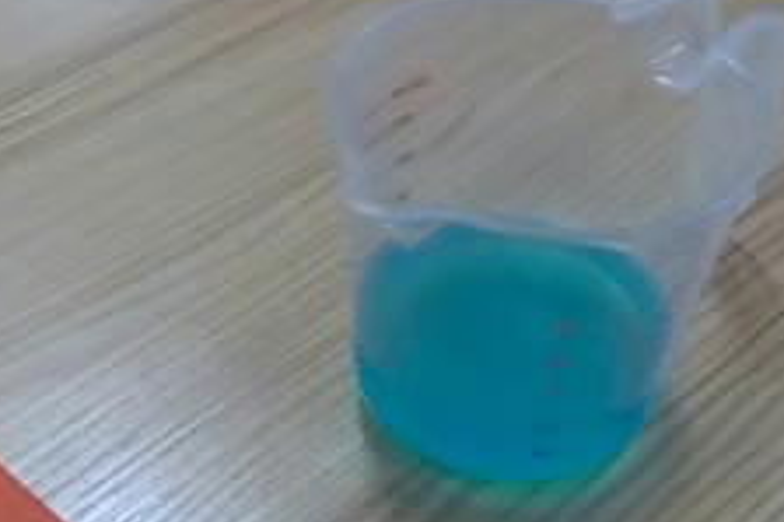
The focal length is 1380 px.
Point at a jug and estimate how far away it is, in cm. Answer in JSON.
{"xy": [554, 155], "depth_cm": 34.5}
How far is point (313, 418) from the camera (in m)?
0.340
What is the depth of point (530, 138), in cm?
34.2
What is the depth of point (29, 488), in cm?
32.1
